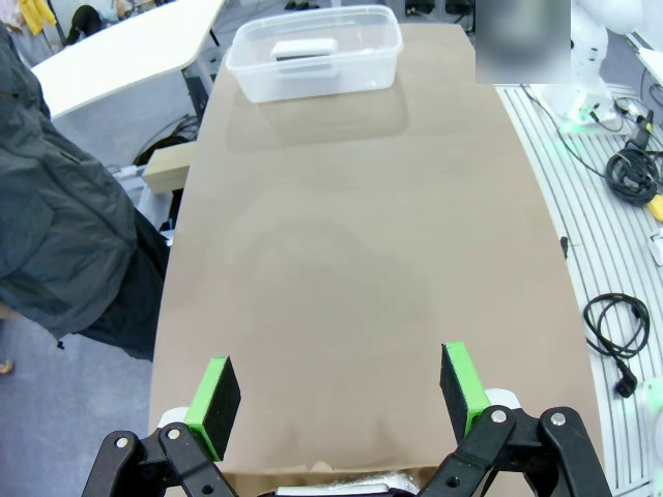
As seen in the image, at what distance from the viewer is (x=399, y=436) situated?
1.322ft

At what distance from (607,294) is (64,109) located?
146.3 centimetres

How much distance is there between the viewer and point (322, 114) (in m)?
0.669

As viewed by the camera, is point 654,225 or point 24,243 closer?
point 24,243

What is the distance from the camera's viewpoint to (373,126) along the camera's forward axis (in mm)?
638

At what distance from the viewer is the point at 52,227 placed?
19.06 inches

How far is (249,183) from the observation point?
0.608m

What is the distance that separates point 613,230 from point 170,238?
1.551m

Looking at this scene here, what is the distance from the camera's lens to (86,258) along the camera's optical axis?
0.555 metres

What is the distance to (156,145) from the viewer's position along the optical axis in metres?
1.934

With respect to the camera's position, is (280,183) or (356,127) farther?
(356,127)

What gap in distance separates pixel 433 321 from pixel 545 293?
16.7cm

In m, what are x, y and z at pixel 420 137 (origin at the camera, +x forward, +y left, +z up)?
(0.615, -0.147, 0.201)

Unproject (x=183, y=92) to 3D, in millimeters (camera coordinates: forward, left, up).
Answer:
(2335, 1055, 1135)

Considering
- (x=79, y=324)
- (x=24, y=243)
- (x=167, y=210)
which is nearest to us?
(x=24, y=243)

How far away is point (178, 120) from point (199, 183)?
189.0cm

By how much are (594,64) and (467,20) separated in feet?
6.541

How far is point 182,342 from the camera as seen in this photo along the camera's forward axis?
48.9cm

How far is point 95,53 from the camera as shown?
41.43 inches

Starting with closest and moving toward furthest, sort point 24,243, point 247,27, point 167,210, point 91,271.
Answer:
point 24,243, point 91,271, point 247,27, point 167,210

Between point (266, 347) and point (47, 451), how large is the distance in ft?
5.691

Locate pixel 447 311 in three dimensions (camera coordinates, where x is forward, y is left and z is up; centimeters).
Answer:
(47.0, -14.6, -7.3)

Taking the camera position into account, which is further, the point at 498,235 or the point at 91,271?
the point at 91,271
